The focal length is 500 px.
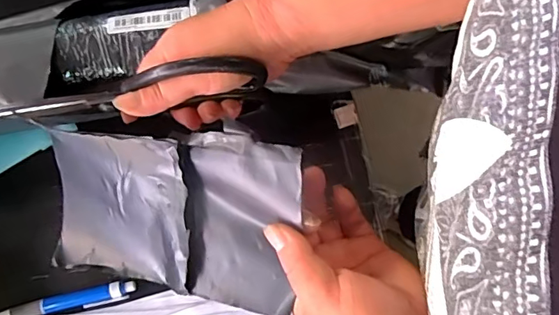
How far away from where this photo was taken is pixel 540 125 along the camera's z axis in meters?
0.20

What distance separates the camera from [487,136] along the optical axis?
0.23 m

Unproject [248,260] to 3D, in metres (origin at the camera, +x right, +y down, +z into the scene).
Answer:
(-0.020, 0.066, 0.324)

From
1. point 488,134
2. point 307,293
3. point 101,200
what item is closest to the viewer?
point 488,134

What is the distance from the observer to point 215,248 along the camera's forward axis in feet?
1.10

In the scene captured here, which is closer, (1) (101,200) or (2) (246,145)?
(2) (246,145)

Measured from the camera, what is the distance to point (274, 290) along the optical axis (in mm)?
316

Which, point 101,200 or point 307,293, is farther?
point 101,200

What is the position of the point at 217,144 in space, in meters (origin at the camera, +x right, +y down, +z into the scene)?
(-0.039, -0.008, 0.317)

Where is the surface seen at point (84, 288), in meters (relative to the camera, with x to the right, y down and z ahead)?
(-0.175, 0.117, 0.449)

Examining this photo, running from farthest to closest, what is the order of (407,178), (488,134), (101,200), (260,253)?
(407,178) → (101,200) → (260,253) → (488,134)

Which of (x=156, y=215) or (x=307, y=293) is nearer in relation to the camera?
(x=307, y=293)

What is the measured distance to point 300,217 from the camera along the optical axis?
0.989 ft

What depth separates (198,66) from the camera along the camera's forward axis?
0.33m

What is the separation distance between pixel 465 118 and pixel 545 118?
4.7 cm

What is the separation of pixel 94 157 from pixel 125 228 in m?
0.06

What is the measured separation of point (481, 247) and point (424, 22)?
0.625 feet

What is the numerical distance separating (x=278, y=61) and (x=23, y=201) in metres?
0.29

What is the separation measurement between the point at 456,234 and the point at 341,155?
252 mm

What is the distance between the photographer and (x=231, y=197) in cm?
32.6

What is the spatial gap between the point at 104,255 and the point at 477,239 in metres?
0.27

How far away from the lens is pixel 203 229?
13.30 inches

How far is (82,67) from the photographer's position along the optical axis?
41.8 centimetres
